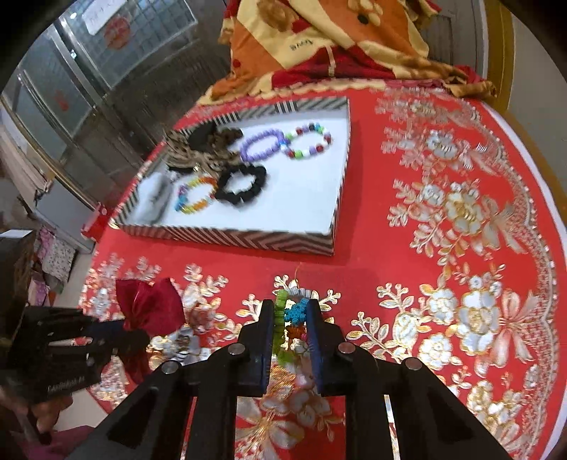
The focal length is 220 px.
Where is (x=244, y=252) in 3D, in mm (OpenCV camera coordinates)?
(-40, 1, 209)

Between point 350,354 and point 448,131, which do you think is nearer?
point 350,354

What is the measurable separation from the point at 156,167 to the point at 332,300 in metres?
0.37

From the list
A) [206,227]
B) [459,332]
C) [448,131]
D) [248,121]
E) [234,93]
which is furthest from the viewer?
[234,93]

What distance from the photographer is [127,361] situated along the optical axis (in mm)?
141

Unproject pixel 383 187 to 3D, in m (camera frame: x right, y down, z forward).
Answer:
(0.099, -0.065, 0.200)

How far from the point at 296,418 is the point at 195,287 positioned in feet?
0.51

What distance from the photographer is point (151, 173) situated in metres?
0.32

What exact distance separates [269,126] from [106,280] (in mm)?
363

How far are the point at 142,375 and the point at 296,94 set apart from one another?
507mm

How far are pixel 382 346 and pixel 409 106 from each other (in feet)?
1.18

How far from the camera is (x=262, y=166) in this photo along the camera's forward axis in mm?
241

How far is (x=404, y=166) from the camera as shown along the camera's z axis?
206mm

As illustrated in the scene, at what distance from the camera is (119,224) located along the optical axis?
0.833ft

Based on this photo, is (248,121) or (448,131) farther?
(248,121)

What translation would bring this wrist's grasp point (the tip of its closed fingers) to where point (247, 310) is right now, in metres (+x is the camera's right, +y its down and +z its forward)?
(-0.034, 0.014, 0.052)

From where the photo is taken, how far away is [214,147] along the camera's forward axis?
0.29 meters

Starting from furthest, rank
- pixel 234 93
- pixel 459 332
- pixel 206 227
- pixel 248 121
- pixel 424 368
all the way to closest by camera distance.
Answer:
pixel 234 93 → pixel 248 121 → pixel 206 227 → pixel 459 332 → pixel 424 368

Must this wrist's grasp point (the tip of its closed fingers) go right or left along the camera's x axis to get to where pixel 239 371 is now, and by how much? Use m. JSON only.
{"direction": "left", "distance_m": 0.018}

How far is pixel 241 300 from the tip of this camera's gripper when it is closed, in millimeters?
70

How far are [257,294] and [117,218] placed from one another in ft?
0.88

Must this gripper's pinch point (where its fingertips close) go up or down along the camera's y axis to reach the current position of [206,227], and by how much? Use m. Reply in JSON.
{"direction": "up", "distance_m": 0.057}

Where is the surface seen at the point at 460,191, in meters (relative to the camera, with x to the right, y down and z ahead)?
(0.186, -0.064, 0.171)

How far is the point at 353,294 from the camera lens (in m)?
0.16

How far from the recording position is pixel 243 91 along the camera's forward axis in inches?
16.42

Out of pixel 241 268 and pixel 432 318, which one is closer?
pixel 432 318

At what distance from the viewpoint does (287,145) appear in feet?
0.87
